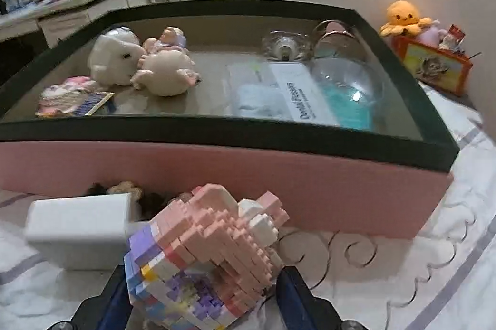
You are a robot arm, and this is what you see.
Q1. I'd like to know the width of the pastel block toy near [203, 262]. Tell me briefly.
A1. Maybe 2.5 inches.

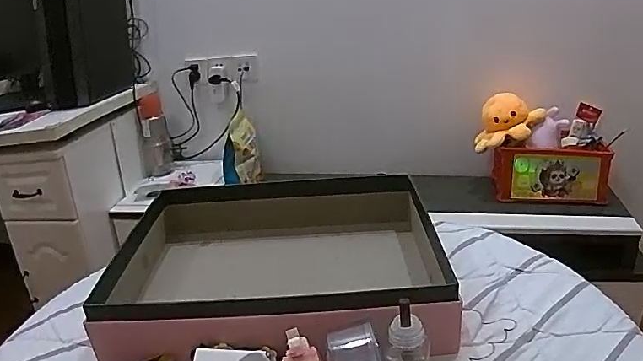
Q2. I'd like to know the width of the box near [525, 173]. Tell me briefly.
A2. Maybe 5.8 inches.

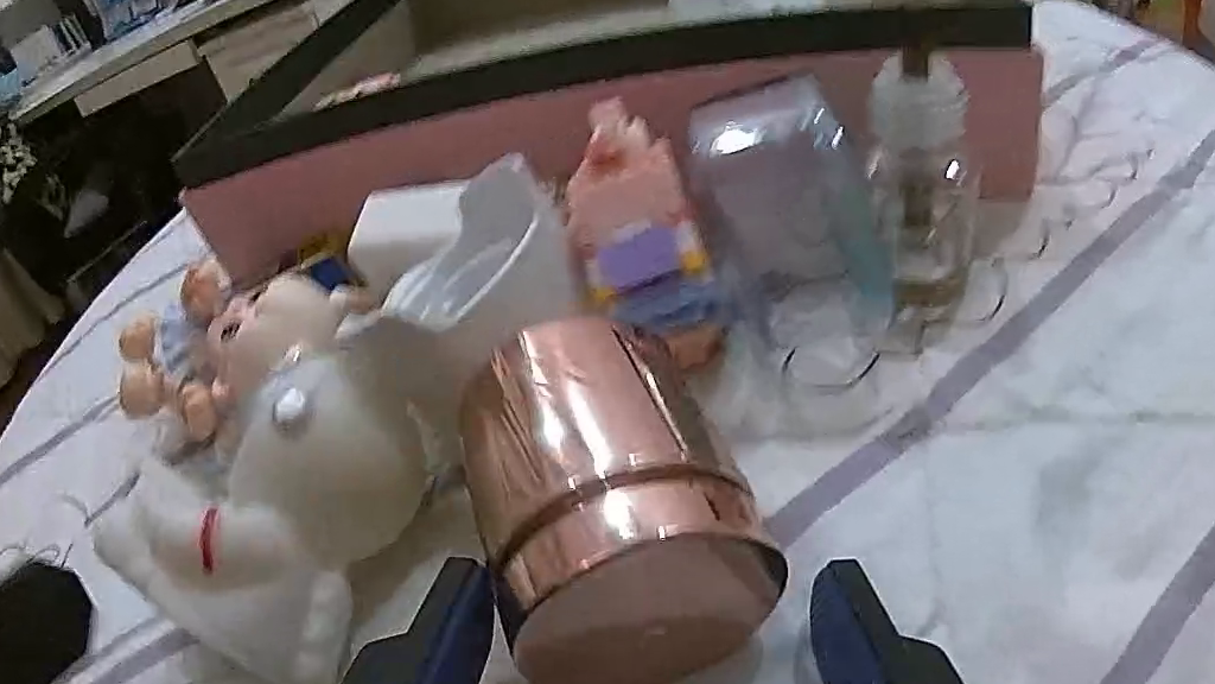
Q3. I'd like to know the width of the rose-gold cylinder. Tell me briefly.
A3. Maybe 1.5 inches.

